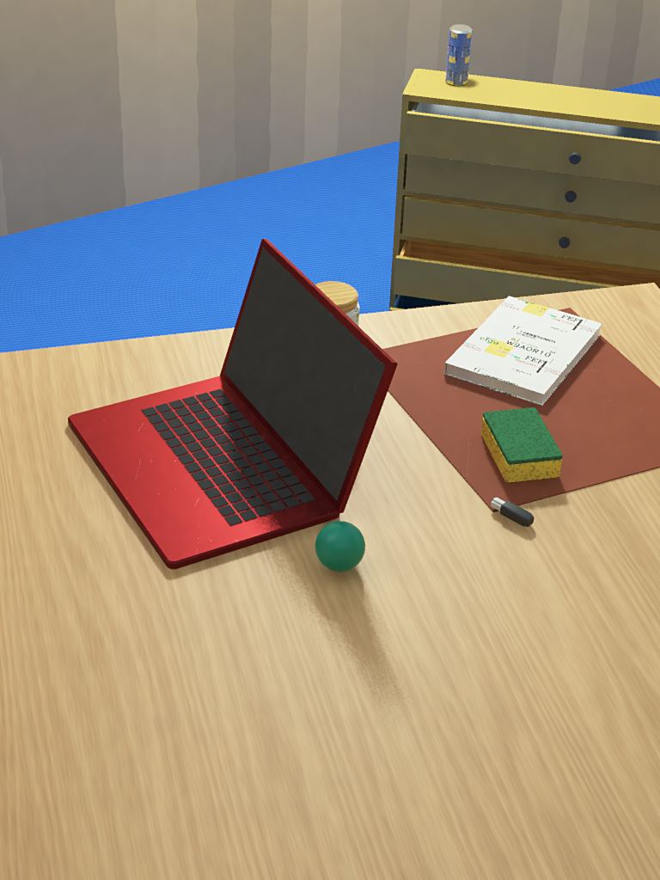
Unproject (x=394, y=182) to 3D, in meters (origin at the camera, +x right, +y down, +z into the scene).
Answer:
(0.191, -0.769, 4.593)

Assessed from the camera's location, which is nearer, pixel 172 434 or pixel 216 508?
pixel 216 508

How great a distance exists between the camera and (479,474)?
188.9cm

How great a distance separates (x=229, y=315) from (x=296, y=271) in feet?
6.771

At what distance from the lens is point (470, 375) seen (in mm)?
2054

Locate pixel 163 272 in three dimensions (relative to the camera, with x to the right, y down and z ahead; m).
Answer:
(-0.444, -0.446, 4.104)

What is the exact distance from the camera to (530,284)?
3676mm

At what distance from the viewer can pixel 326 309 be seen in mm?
1828

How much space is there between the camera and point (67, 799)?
1.451 meters

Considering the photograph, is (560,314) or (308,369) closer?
(308,369)

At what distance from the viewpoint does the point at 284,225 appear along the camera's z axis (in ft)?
14.261

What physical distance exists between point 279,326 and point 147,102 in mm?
2530

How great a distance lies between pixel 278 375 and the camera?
1915mm

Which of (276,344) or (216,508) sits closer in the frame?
(216,508)

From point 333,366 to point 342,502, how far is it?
0.161 metres

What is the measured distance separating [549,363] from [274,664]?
0.671 meters

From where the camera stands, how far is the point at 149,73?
4230 millimetres
